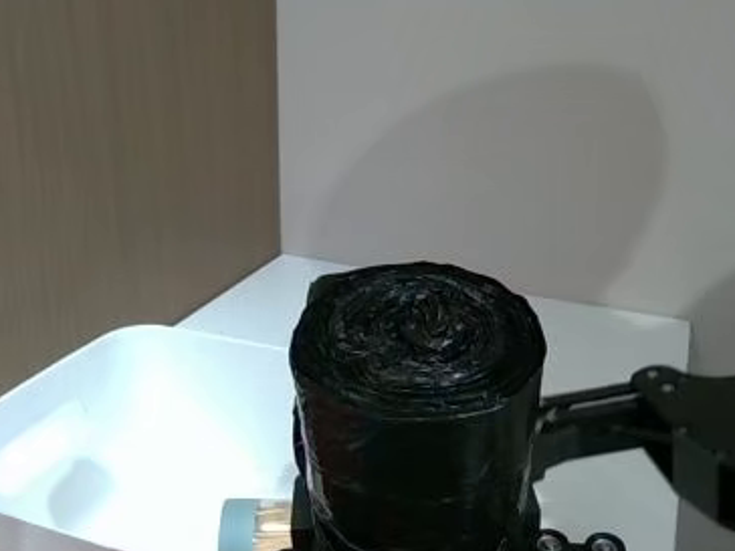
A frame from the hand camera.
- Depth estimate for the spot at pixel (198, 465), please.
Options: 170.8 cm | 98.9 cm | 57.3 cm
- 57.3 cm
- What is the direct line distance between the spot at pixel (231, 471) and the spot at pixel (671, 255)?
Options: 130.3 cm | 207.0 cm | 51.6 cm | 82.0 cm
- 51.6 cm
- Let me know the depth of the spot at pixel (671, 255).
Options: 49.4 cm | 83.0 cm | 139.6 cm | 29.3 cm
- 83.0 cm
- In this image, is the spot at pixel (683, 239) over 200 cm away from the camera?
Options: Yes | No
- No
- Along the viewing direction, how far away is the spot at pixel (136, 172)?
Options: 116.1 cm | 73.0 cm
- 73.0 cm
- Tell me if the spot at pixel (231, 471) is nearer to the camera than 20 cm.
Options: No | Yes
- No
